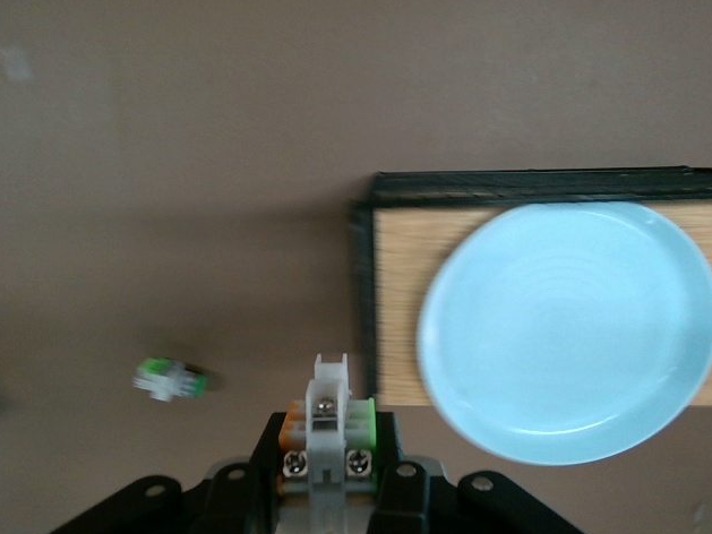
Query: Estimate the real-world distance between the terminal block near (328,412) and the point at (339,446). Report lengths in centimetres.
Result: 1.1 cm
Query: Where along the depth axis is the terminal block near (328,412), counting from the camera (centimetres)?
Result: 13.8 cm
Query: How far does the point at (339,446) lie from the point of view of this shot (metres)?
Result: 0.131 m
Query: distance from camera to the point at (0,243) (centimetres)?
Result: 47.9 cm
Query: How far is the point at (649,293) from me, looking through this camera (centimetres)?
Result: 27.8 cm
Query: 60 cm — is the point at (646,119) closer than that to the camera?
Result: yes
